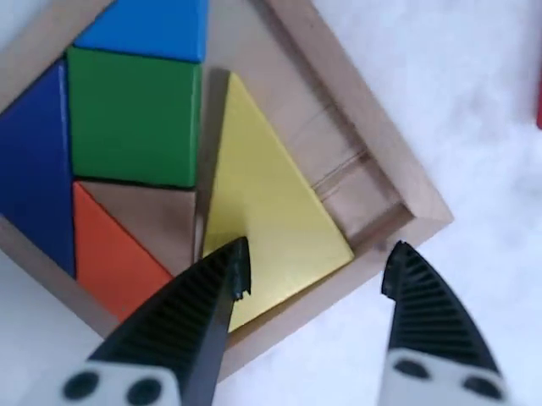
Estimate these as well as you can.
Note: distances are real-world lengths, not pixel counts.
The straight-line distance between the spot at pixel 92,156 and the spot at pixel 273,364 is 9.9 centimetres.
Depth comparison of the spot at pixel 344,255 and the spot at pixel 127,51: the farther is the spot at pixel 344,255.
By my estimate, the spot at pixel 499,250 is 13.5 centimetres from the camera.
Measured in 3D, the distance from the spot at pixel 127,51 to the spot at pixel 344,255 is 9.0 centimetres.
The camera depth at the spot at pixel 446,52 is 11.5 centimetres.
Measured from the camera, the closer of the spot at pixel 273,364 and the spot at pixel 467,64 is the spot at pixel 467,64.
